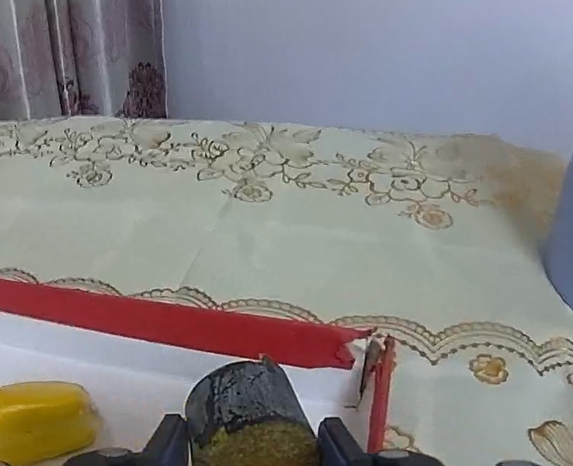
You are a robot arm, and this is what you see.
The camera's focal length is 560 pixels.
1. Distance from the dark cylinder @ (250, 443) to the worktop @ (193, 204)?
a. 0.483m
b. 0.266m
b
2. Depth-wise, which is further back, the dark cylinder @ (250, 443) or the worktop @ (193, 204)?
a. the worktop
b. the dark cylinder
a
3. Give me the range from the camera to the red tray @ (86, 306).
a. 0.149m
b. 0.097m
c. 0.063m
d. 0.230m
d
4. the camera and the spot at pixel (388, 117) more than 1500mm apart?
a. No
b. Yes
a
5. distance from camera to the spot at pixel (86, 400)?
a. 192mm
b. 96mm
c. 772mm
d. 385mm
a
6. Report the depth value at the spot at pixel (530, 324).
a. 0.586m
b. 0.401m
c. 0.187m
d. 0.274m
d
